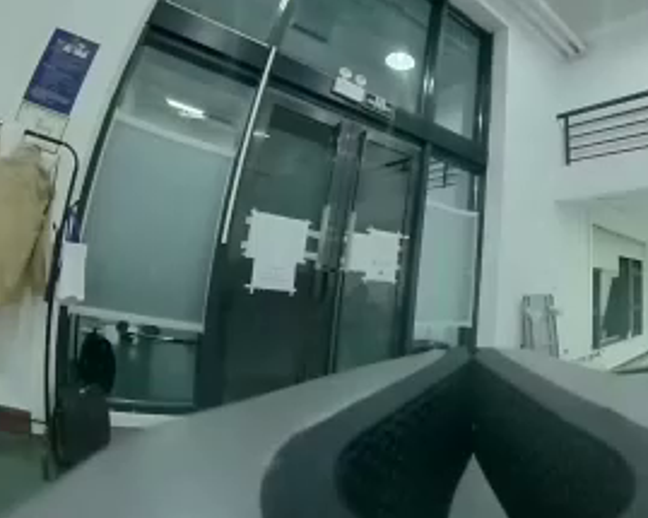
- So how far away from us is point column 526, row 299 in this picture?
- approx. 344.3 centimetres
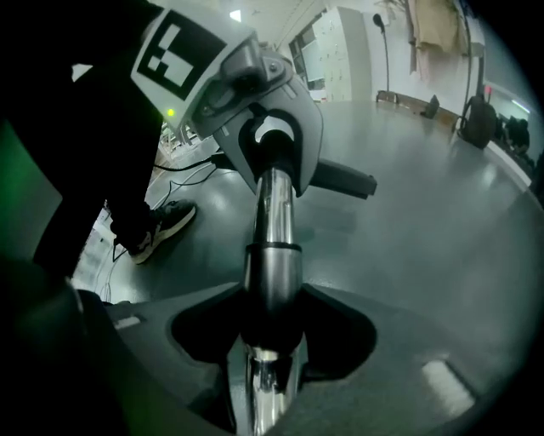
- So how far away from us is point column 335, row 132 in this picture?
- approx. 50.5 centimetres
